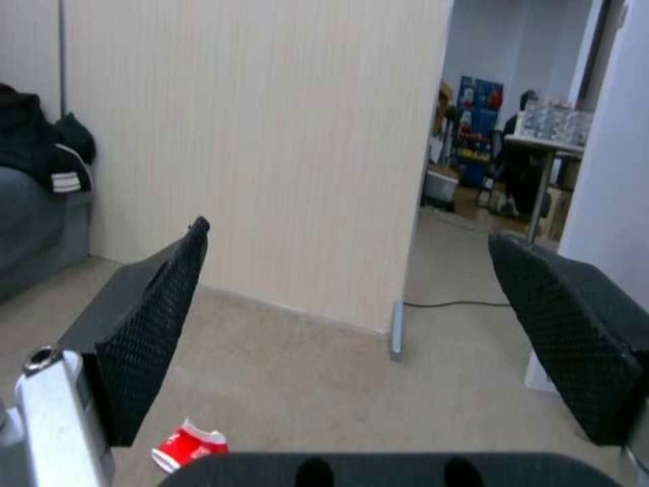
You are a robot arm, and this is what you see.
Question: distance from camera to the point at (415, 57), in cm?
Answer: 102.6 cm from the camera.

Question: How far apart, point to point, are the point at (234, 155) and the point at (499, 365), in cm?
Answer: Looks like 107.9 cm.

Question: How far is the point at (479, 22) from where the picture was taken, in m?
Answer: It's about 6.609 m away.

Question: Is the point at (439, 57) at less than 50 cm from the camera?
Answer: no

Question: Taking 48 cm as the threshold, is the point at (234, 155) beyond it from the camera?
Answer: yes

